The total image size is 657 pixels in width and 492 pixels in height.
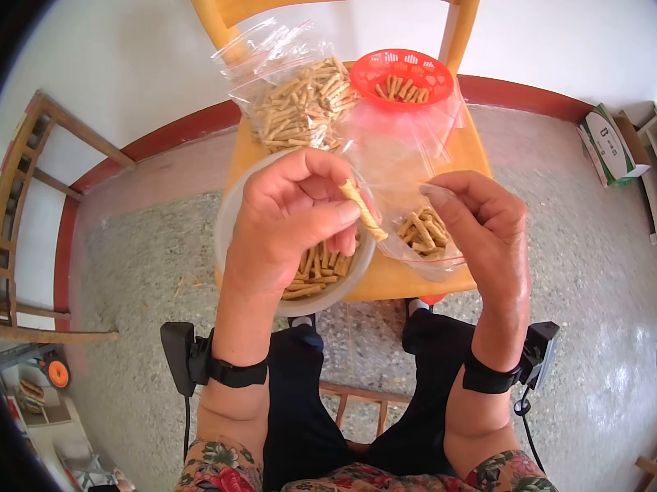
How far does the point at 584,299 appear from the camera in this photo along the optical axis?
540 mm

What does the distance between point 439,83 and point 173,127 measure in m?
1.065

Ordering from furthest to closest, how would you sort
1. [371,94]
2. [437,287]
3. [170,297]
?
[170,297] > [371,94] > [437,287]

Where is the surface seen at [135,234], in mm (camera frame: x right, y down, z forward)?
(-851, -47, 871)

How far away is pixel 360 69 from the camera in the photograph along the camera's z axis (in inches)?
13.44

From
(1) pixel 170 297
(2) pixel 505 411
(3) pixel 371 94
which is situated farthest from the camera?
(1) pixel 170 297

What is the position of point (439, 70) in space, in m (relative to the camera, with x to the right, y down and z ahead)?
(0.177, -0.298, 0.318)

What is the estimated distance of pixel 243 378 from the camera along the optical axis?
0.652ft

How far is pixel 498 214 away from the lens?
0.136 metres

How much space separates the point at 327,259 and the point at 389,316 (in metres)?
0.453

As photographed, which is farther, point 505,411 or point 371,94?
point 371,94

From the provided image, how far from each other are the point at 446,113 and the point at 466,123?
0.037 m

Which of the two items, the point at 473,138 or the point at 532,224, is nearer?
the point at 473,138

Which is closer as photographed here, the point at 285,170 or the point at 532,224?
the point at 285,170

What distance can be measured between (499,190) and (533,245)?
0.750 metres

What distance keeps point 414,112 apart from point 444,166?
108mm

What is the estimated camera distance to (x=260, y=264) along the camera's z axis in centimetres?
14.4

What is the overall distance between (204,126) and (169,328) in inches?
39.74

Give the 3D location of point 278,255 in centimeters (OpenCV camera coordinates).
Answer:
(-2.8, 0.5, 14.0)

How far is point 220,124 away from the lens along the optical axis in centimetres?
91.3

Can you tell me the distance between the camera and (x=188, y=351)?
183mm

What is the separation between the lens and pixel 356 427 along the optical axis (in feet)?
2.057

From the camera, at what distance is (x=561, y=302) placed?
570mm
